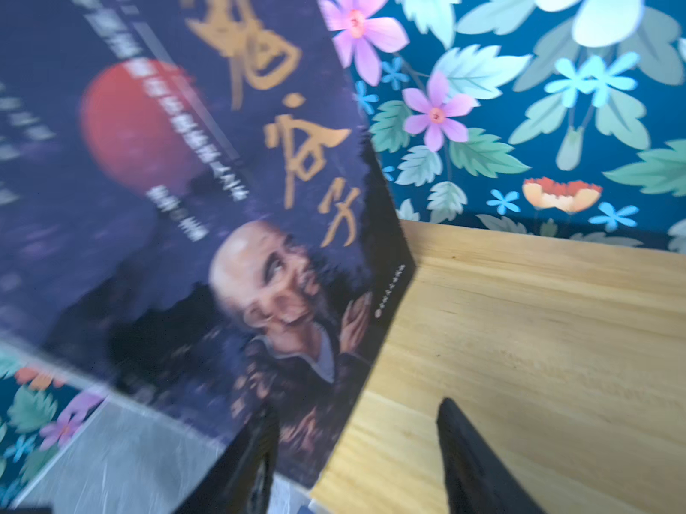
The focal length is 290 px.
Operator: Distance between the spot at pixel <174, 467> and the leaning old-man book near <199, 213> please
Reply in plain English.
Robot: 17.4 in
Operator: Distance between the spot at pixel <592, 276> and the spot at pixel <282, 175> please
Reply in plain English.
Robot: 7.8 in
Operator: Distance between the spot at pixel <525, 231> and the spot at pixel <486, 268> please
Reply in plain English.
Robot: 6.4 in
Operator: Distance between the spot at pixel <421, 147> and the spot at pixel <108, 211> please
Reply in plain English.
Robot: 12.0 in
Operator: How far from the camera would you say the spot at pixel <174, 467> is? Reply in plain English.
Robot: 15.9 in from the camera.
